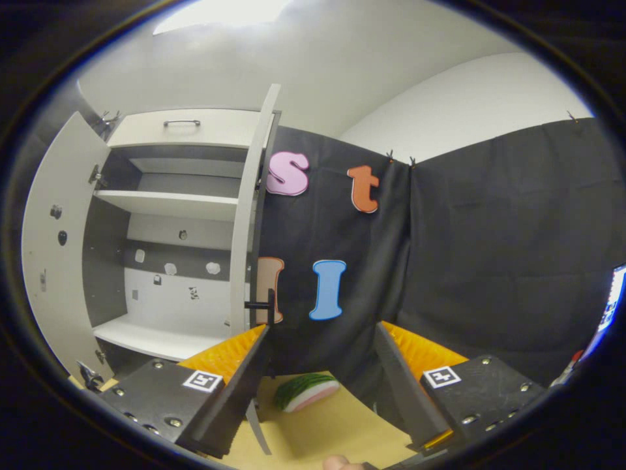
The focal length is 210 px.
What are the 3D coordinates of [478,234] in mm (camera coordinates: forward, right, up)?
(678, 693, 10)

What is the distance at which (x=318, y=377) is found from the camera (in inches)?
33.35

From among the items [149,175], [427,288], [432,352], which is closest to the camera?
[432,352]

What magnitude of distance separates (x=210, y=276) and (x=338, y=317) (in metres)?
0.612

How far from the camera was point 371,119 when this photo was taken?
1848 mm

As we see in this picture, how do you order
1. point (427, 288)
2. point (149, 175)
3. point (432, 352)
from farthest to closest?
point (427, 288) → point (149, 175) → point (432, 352)

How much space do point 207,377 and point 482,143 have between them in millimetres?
1189

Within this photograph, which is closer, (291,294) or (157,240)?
(157,240)

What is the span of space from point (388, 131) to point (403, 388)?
1971 mm

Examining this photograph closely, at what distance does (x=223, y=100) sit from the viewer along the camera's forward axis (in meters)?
1.580

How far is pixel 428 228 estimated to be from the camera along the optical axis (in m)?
0.935

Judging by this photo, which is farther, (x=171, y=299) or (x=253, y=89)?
(x=253, y=89)

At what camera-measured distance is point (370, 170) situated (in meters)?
1.034

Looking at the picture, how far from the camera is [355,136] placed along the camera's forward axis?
2095 millimetres

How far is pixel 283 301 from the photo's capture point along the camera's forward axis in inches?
33.06

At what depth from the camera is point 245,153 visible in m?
0.486

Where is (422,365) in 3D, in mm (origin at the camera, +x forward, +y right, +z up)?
(78, 57, -77)

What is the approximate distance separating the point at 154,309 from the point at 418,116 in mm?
2081

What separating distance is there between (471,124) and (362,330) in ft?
4.884

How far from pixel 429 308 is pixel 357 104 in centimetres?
214.9

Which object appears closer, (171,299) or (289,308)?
(171,299)

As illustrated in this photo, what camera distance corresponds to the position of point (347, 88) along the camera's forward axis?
151.0 centimetres

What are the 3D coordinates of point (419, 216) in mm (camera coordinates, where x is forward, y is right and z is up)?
(1003, 564, 115)
